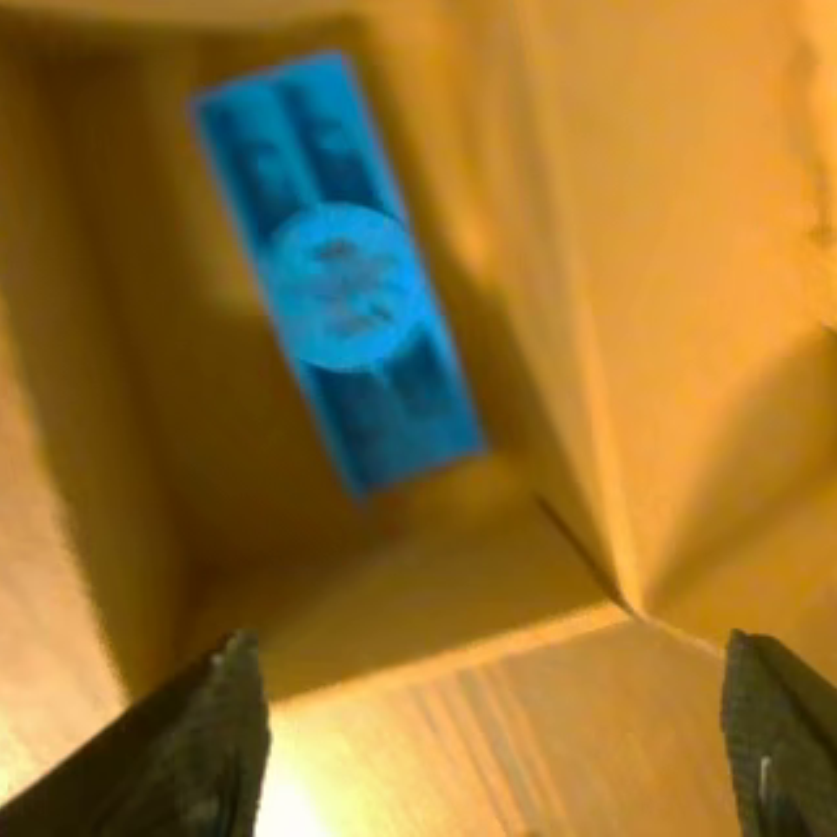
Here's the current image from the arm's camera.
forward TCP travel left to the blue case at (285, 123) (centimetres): 21.1
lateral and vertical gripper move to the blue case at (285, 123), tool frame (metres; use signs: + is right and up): (-0.072, 0.028)
